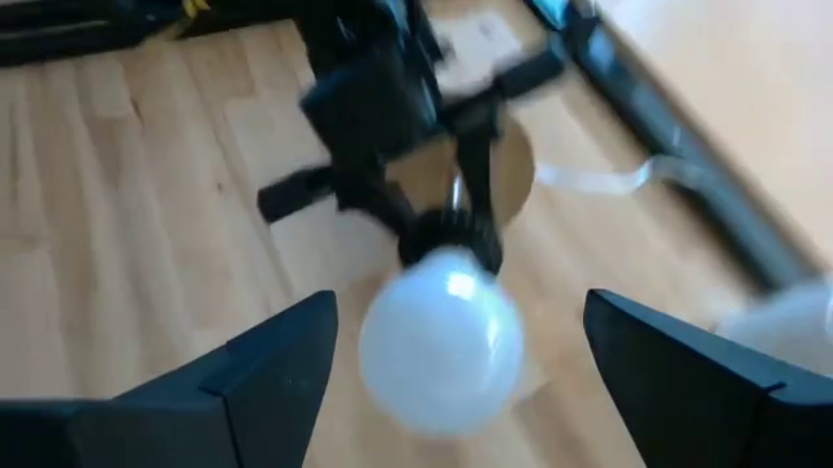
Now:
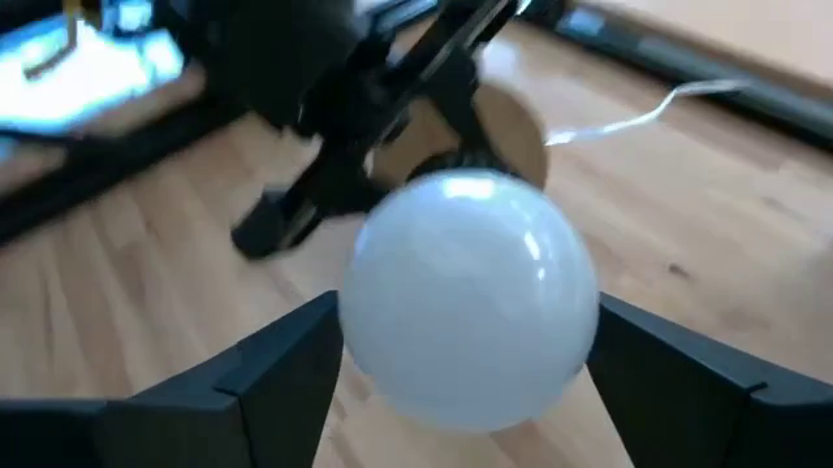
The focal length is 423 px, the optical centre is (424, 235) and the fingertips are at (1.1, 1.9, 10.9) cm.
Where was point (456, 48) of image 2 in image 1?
[492, 107]
